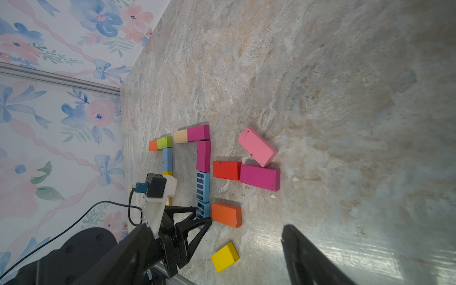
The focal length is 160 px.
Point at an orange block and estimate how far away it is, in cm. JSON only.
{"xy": [227, 215], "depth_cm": 28.8}
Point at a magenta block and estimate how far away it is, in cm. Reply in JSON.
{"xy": [257, 176], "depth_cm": 24.7}
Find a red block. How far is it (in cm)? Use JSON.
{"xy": [225, 169], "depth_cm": 29.1}
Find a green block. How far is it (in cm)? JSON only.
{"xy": [163, 141], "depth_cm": 45.7}
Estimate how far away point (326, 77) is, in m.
0.20
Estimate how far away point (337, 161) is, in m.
0.19
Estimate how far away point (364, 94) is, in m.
0.17
